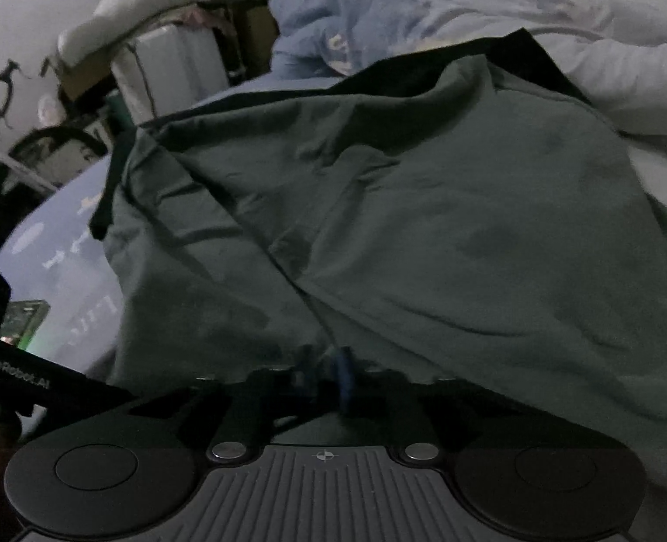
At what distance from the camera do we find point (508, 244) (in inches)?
6.20

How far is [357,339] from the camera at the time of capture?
16.3cm

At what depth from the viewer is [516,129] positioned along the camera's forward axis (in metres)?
0.193

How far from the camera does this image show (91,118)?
1.099 metres

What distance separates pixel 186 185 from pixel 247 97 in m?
0.188

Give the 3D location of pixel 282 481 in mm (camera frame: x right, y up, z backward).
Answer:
(-8, -36, -47)

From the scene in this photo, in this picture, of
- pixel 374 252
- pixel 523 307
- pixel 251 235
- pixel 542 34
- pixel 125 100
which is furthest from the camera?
pixel 125 100

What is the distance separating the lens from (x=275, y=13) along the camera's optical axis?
723mm

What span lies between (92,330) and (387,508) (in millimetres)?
258

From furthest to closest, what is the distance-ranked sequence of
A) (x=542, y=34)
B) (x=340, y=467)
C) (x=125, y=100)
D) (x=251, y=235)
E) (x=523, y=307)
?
(x=125, y=100) > (x=542, y=34) > (x=251, y=235) > (x=523, y=307) > (x=340, y=467)

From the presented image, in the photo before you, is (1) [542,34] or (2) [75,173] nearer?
(1) [542,34]

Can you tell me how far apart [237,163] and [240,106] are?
0.404 feet

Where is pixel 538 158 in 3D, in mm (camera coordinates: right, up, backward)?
(132, 73, -174)

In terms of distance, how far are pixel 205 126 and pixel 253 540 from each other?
313 millimetres

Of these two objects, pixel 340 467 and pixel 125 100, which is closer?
pixel 340 467

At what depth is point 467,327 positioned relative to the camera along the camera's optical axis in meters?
0.144

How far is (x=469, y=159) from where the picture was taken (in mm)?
201

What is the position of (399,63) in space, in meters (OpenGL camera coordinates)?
(0.084, 0.259, -0.348)

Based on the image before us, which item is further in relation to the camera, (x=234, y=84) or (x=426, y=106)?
(x=234, y=84)

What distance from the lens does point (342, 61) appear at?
0.562 meters

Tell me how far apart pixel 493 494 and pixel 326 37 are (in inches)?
28.55

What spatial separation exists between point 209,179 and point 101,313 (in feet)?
0.469

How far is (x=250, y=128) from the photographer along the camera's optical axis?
26.7 cm
